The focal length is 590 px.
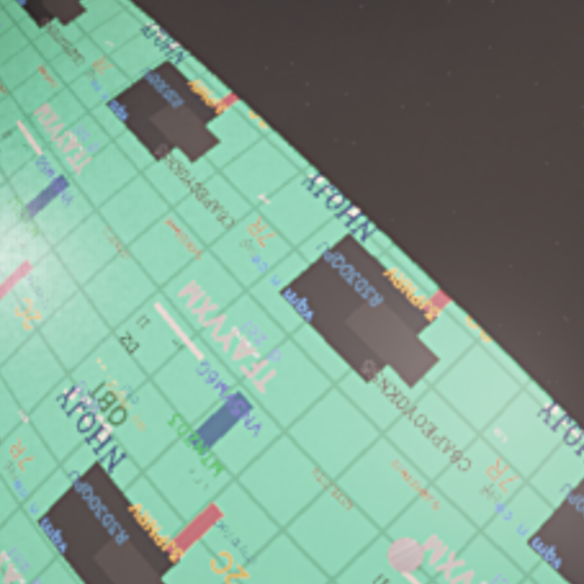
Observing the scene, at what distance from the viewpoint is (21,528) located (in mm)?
387

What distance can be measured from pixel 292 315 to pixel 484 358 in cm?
14.2

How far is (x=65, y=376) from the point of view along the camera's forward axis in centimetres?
42.2

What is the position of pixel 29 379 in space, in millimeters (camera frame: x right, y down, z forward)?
(-206, 63, 424)

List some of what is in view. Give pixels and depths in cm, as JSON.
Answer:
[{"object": "coin", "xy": [405, 554], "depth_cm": 35.6}]

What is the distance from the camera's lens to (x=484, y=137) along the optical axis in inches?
55.43

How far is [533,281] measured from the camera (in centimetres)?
126.7

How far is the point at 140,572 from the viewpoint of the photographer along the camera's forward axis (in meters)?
0.370

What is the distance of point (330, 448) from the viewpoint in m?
0.387

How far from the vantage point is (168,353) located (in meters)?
0.420

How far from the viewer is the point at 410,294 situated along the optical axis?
1.373 feet

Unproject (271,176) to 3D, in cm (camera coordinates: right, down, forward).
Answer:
(-1.8, -9.1, 46.2)
